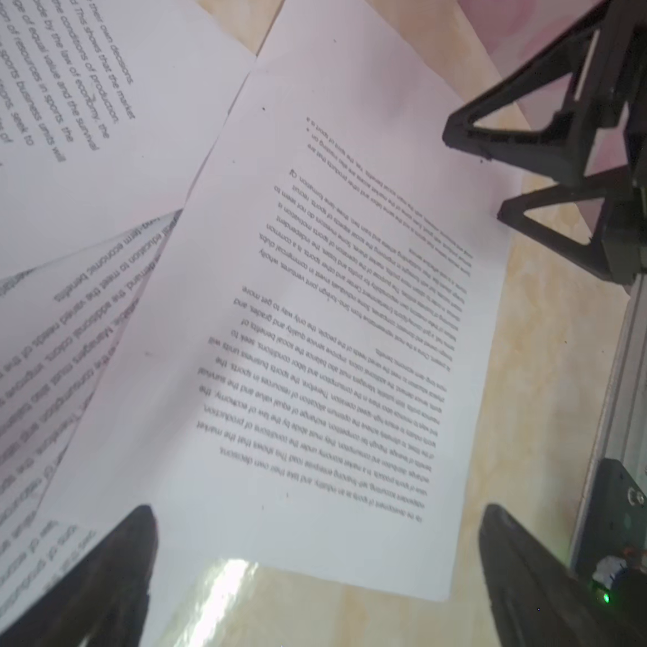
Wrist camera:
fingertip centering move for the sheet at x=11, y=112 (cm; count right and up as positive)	-11, +9
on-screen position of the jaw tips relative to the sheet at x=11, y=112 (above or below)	below
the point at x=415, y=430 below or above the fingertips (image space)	above
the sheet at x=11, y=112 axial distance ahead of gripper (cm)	9
